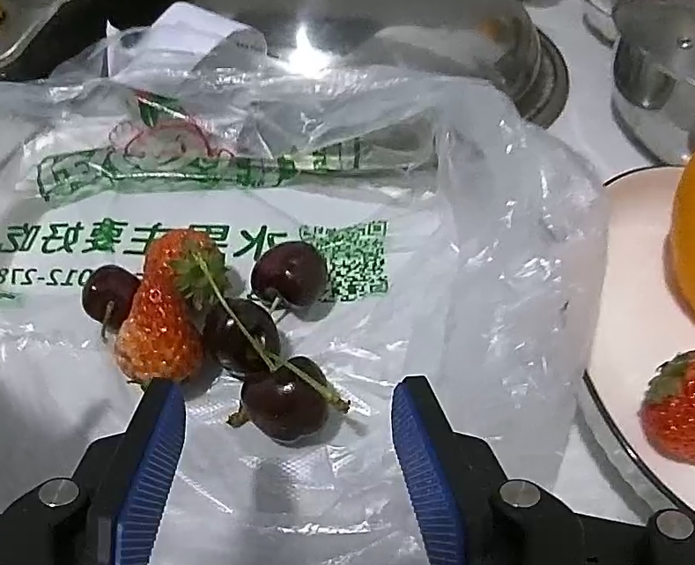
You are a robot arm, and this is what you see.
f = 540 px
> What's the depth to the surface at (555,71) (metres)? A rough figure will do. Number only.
0.35
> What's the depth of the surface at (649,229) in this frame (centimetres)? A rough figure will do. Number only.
22
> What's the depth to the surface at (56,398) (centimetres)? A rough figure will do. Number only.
18
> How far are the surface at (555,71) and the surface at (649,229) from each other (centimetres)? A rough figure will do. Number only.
18
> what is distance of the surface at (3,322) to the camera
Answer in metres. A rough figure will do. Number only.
0.20
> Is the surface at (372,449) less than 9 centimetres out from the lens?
no
